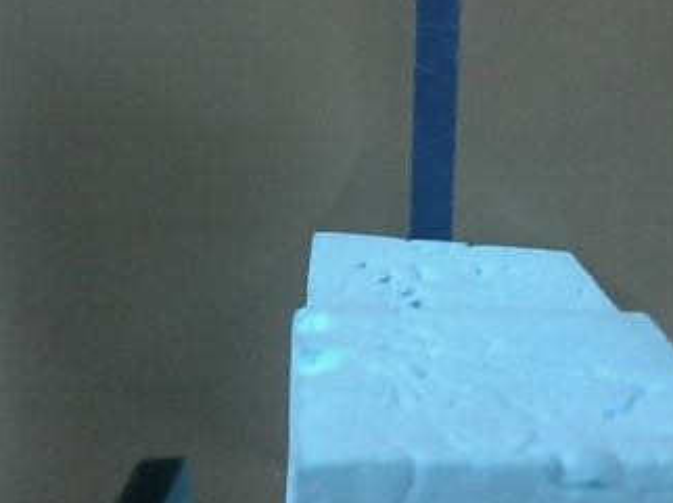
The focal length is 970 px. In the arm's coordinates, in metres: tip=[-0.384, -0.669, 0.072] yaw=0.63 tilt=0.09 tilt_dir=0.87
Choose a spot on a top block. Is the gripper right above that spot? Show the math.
Top block: at (523, 458)
Spot straight below the gripper: (480, 476)
Error right in the image ≈ 0.002 m
Error up in the image ≈ 0.017 m
Image right, in the arm's axes = (cos(yaw), sin(yaw)) = (cos(0.63), sin(0.63)) = (0.808, 0.589)
Image up, in the arm's axes = (-sin(yaw), cos(yaw)) = (-0.589, 0.808)
Move = error right * image right + error up * image up = 0.002 * (0.808, 0.589) + 0.017 * (-0.589, 0.808) = (-0.008, 0.015) m
New position = tip + move = (-0.384, -0.669) + (-0.008, 0.015) = (-0.392, -0.654) m
Length of the move = sqrt((-0.008)^2 + 0.015^2) = 0.017 m
Lined up (within 0.02 m)? 0.017 < 0.02, so yes
